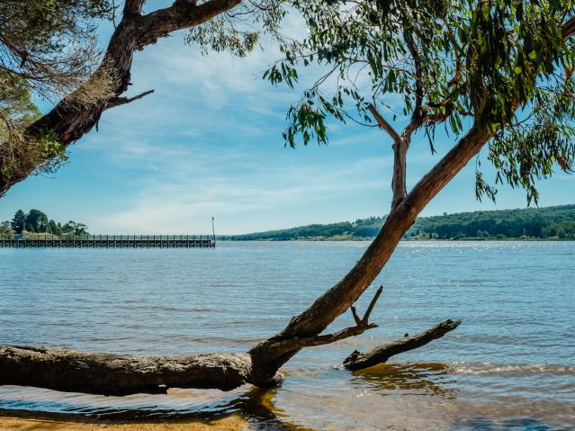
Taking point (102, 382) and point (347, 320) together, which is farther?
point (347, 320)

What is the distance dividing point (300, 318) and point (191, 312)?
475 inches

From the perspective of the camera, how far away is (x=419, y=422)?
6735 millimetres

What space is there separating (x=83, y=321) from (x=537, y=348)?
13.0m

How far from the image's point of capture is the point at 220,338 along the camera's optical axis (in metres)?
13.1

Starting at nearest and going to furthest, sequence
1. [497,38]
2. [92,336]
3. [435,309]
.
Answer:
[497,38]
[92,336]
[435,309]

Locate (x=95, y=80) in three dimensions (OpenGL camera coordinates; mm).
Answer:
(-2383, 1677, -6178)

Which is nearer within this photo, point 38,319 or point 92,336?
point 92,336

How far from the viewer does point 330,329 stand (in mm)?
14807

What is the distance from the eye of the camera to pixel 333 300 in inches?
264

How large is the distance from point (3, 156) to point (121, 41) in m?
2.18

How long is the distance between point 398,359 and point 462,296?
49.2ft

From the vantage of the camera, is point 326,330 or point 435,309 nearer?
point 326,330

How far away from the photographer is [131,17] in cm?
697

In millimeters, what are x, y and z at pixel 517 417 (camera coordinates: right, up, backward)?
(3209, -2824, -7096)

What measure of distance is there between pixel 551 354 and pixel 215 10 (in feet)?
33.1

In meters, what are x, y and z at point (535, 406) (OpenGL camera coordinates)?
(3.71, -2.86, -7.63)

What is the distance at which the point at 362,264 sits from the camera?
6.64m

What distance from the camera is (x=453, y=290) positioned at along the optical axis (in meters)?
27.7

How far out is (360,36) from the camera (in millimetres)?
5678

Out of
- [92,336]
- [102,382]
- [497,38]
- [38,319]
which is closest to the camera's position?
[497,38]

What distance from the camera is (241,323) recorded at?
1588cm

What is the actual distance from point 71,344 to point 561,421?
34.1 ft
